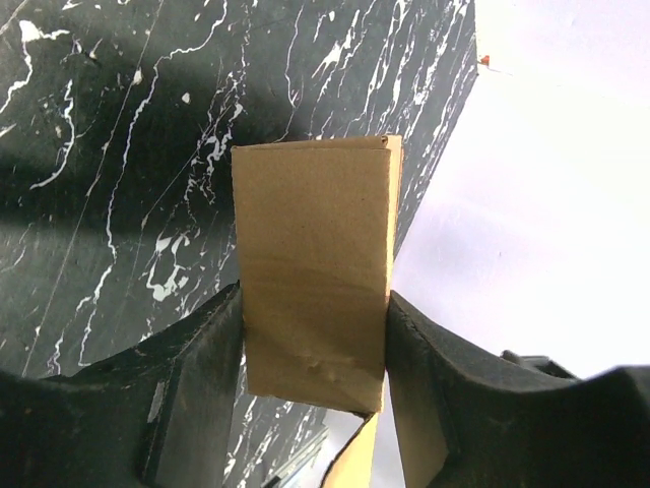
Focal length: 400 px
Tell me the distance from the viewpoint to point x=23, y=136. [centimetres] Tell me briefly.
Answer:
Approximately 13.1 cm.
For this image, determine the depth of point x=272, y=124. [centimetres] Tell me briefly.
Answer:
It's roughly 24.5 cm from the lens.
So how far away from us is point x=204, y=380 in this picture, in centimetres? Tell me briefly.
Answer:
It's about 9.4 cm away.
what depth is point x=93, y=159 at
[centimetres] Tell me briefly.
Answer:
Somewhere near 15.5 cm.
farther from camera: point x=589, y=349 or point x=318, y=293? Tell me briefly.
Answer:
point x=589, y=349
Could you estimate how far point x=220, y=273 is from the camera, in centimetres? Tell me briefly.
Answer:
It's 26.2 cm away.
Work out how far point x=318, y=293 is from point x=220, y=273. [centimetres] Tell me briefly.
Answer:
The distance is about 14.7 cm.
